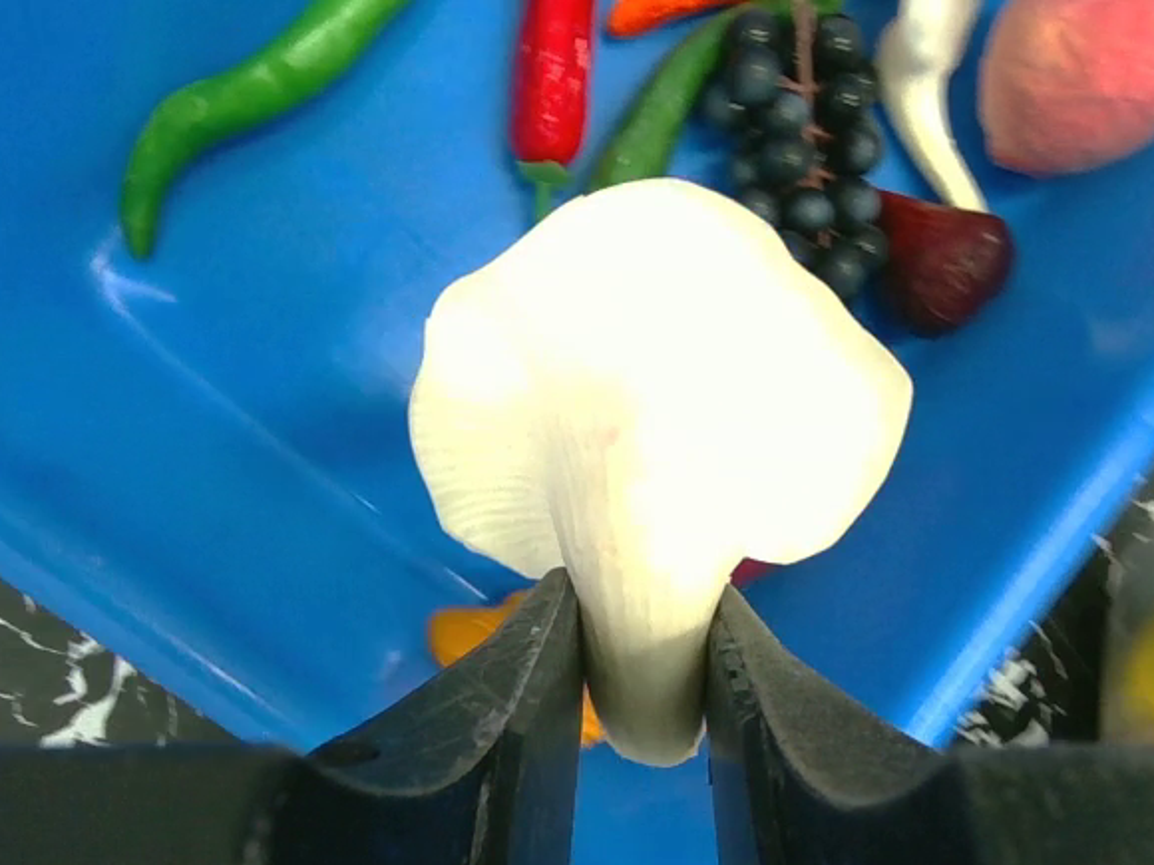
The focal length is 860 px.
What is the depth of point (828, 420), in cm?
13.3
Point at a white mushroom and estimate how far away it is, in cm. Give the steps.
Position in the image: (661, 402)
Opposite edges: (516, 572), (819, 282)
Apparent size = √((819 − 516)² + (572 − 282)²) = 419 px
Actual size ≈ 6.6 cm
Distance from the camera = focal length × actual size / apparent size = 860 × 6.6 / 419 = 13.5 cm
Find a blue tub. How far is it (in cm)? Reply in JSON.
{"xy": [128, 418], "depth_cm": 23.5}
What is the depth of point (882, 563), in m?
0.267
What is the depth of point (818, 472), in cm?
13.4
